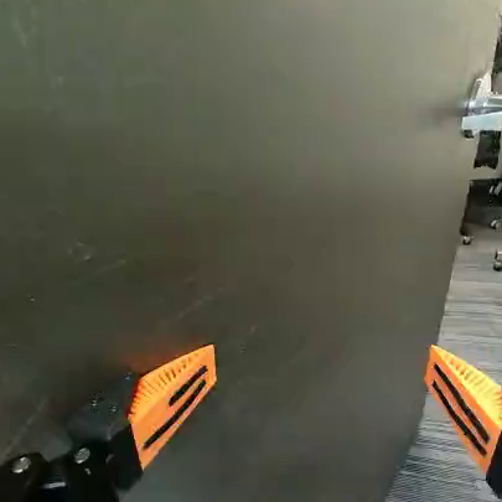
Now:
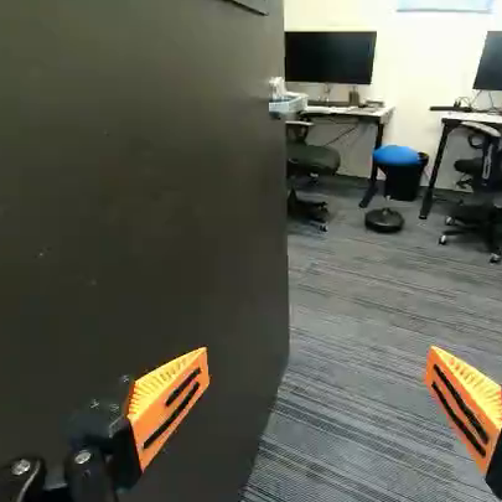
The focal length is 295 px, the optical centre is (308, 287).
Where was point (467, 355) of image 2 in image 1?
[461, 343]
